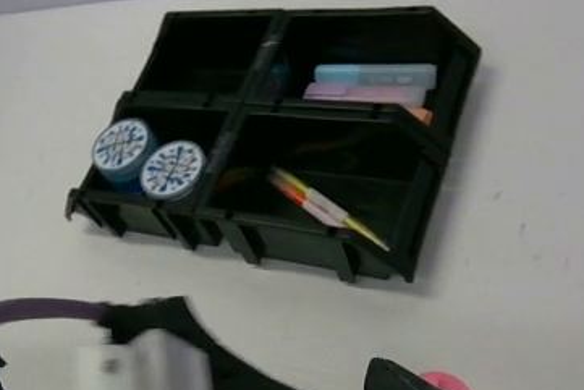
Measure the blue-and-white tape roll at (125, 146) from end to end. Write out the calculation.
Real span ≈ 6.8 cm
Opposite edges: (110, 182), (135, 119)
Span in pixels = √((135 − 110)² + (182 − 119)²) = 68 px
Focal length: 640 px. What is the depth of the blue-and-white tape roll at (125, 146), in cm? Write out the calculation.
Depth = focal length × real span / span in pixels = 640 × 6.8 / 68 = 64.0 cm
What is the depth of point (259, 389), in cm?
34.6
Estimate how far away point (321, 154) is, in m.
0.585
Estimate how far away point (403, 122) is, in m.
0.511
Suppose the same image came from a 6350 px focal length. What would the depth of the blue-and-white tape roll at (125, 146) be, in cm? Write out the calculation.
Depth = focal length × real span / span in pixels = 6350 × 6.8 / 68 = 635.0 cm
